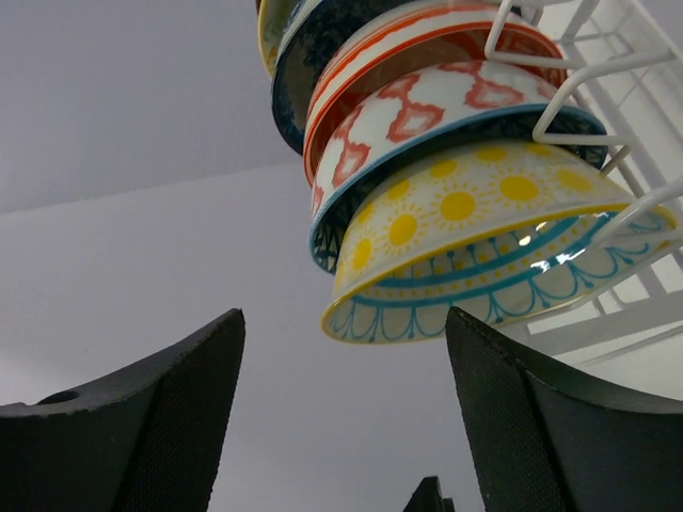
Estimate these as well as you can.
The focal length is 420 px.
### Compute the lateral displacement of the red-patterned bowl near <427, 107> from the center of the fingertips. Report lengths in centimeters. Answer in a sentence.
To be in line with the red-patterned bowl near <427, 107>, the fingertips should slide 2.4 centimeters to the right.

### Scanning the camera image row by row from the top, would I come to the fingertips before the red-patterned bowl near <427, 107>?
No.

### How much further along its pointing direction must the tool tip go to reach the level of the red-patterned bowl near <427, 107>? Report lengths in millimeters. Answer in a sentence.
The fingertips would draw level with the red-patterned bowl near <427, 107> after a forward move of 33 millimeters.

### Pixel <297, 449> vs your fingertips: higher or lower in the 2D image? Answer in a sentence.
Pixel <297, 449> is lower in the 2D image.

